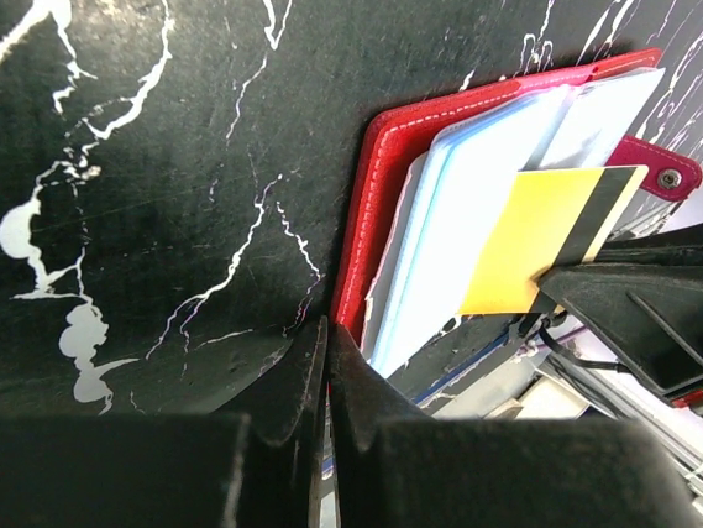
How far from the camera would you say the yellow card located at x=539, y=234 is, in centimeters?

I'd say 19.4 cm.

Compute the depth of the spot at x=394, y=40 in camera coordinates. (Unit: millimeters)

Approximately 95 mm.

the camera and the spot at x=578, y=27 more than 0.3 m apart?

No

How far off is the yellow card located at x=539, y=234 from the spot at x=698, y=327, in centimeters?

8.6 cm or so.

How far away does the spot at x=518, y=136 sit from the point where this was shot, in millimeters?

It's roughly 141 mm from the lens.

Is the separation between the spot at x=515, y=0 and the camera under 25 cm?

Yes

